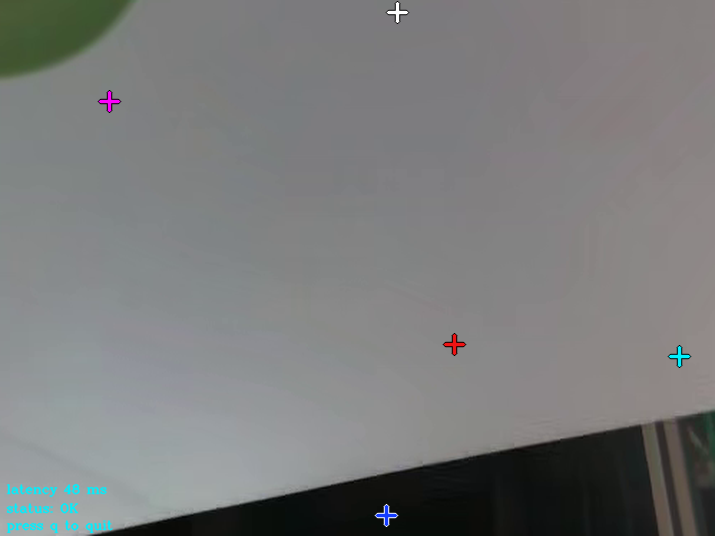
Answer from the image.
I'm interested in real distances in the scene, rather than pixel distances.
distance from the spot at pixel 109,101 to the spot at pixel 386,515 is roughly 1.090 m
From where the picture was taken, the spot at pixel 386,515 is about 1.365 m away.
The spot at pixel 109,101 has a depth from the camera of 0.387 m.
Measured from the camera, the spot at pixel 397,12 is 0.348 m away.
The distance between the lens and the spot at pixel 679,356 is 0.536 m.
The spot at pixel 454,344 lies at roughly 0.528 m from the camera.
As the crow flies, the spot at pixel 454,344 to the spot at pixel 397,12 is 0.237 m.
